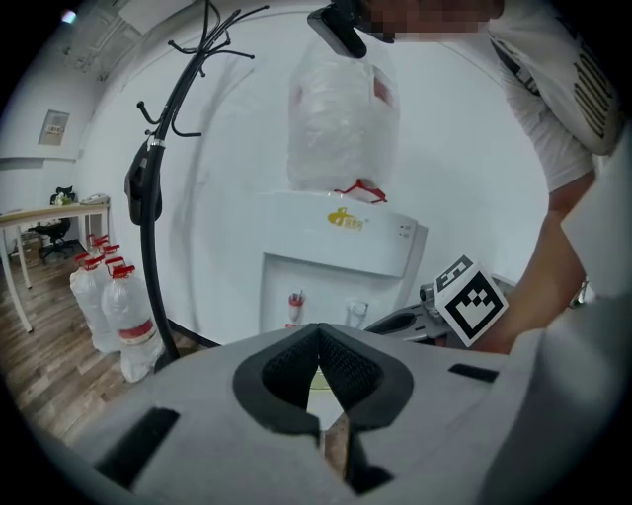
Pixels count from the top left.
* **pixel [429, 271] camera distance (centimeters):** 51.8
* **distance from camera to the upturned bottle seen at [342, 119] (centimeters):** 22.8
